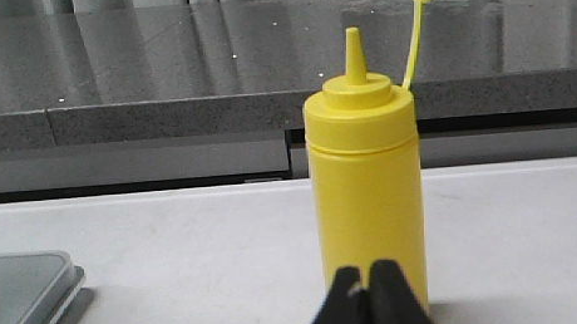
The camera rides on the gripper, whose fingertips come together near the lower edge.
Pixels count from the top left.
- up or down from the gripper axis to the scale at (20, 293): down
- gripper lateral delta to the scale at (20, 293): left by 24.0 cm
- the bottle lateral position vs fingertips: left by 0.6 cm
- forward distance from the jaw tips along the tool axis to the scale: 26.2 cm
